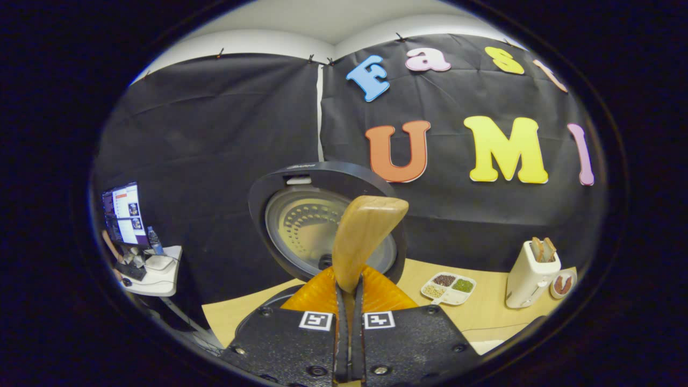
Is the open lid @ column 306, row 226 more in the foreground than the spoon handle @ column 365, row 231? no
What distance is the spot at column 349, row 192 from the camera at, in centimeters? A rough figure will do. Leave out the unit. 18
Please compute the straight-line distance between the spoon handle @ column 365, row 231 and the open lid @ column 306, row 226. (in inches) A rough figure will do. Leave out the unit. 6
